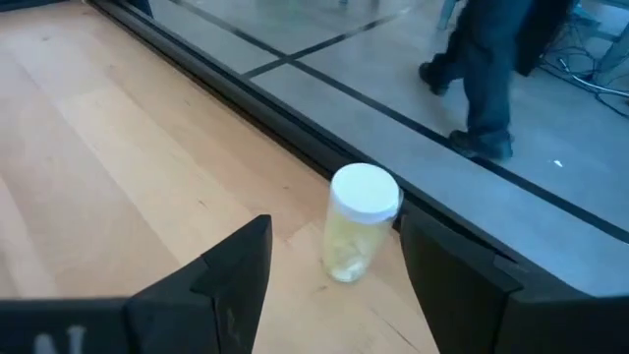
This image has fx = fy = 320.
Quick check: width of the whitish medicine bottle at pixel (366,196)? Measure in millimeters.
About 26 millimeters across.
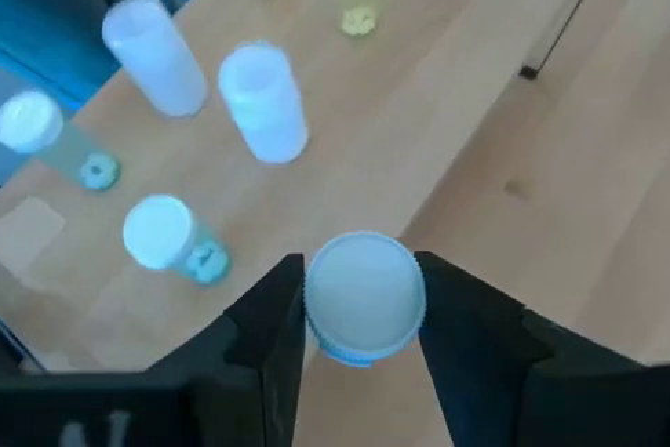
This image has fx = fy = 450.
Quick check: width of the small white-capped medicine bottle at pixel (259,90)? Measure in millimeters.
About 32 millimeters across.
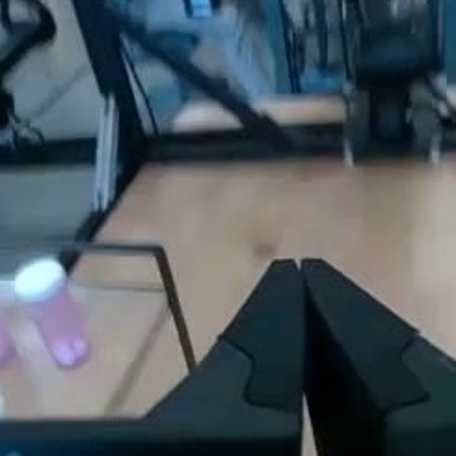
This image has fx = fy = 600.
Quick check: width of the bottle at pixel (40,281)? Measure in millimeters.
About 24 millimeters across.
